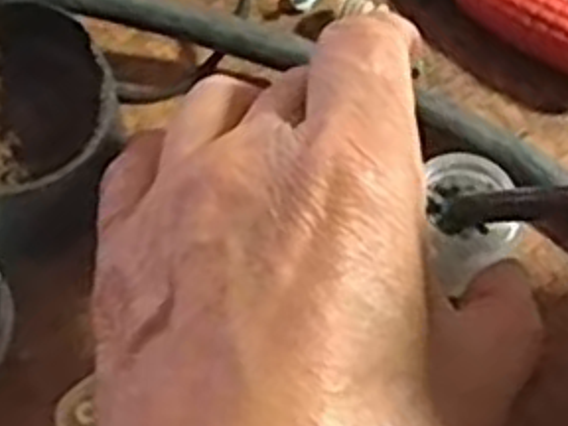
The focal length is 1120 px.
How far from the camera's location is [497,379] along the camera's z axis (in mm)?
250

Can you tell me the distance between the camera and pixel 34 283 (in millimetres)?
311

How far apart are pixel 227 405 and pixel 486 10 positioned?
171 millimetres

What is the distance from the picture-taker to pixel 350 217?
0.222m

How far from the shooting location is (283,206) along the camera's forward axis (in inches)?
8.84

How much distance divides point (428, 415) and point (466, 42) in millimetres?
151

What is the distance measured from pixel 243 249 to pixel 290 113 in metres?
0.038

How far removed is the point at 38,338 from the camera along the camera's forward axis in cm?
30.2

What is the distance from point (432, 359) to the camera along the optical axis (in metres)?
0.233

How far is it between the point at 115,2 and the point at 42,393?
0.114 meters

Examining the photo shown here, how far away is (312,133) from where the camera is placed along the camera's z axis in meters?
0.231

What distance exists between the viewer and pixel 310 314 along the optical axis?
21.6cm

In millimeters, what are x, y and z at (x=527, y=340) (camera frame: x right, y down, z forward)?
(58, 31, 267)

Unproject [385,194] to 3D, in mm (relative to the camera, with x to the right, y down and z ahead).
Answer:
(21, -4, 226)

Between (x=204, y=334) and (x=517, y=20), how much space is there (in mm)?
158

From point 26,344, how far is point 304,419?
0.116 meters

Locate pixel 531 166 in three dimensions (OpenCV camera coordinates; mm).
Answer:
(69, -13, 310)

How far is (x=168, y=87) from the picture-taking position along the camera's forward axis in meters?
0.342
